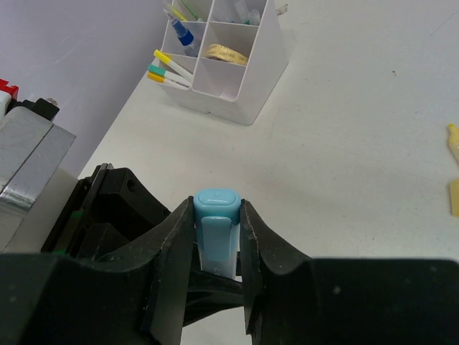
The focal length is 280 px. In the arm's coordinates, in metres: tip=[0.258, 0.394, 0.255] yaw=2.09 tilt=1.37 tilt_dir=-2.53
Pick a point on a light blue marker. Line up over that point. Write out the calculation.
Light blue marker: pixel (217, 215)
Spot straight below the gripper: (217, 208)
Offset right in the image ≈ 0.005 m
Offset up in the image ≈ -0.007 m
Image right, in the arm's axes = (cos(yaw), sin(yaw)) = (cos(2.09), sin(2.09)) = (-0.496, 0.868)
Image up, in the arm's axes = (-sin(yaw), cos(yaw)) = (-0.868, -0.496)
Move = offset right * image right + offset up * image up = 0.005 * (-0.496, 0.868) + (-0.007) * (-0.868, -0.496) = (0.004, 0.008) m
Goal = tip + move = (0.258, 0.394) + (0.004, 0.008) = (0.262, 0.402) m
Distance to move = sqrt(0.004^2 + 0.008^2) = 0.009 m
Already lined up (within 0.02 m)? 0.009 < 0.02, so yes
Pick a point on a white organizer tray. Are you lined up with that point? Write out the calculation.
White organizer tray: pixel (230, 91)
Spot straight below the gripper: (217, 208)
Offset right in the image ≈ -0.088 m, ignoring height (the point only appears right of the landing spot because of the viewpoint)
Offset up in the image ≈ 0.294 m
Image right, in the arm's axes = (cos(yaw), sin(yaw)) = (cos(2.09), sin(2.09)) = (-0.496, 0.868)
Image up, in the arm's axes = (-sin(yaw), cos(yaw)) = (-0.868, -0.496)
Move = offset right * image right + offset up * image up = -0.088 * (-0.496, 0.868) + 0.294 * (-0.868, -0.496) = (-0.212, -0.222) m
Goal = tip + move = (0.258, 0.394) + (-0.212, -0.222) = (0.046, 0.172) m
Distance to move = sqrt((-0.212)^2 + (-0.222)^2) = 0.307 m
Lined up (within 0.02 m)? 0.307 >= 0.02, so no
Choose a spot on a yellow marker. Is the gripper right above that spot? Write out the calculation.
Yellow marker: pixel (165, 59)
Spot straight below the gripper: (217, 208)
Offset right in the image ≈ -0.182 m
Offset up in the image ≈ 0.347 m
Image right, in the arm's axes = (cos(yaw), sin(yaw)) = (cos(2.09), sin(2.09)) = (-0.496, 0.868)
Image up, in the arm's axes = (-sin(yaw), cos(yaw)) = (-0.868, -0.496)
Move = offset right * image right + offset up * image up = -0.182 * (-0.496, 0.868) + 0.347 * (-0.868, -0.496) = (-0.211, -0.330) m
Goal = tip + move = (0.258, 0.394) + (-0.211, -0.330) = (0.047, 0.064) m
Distance to move = sqrt((-0.211)^2 + (-0.330)^2) = 0.392 m
Lined up (within 0.02 m)? 0.392 >= 0.02, so no
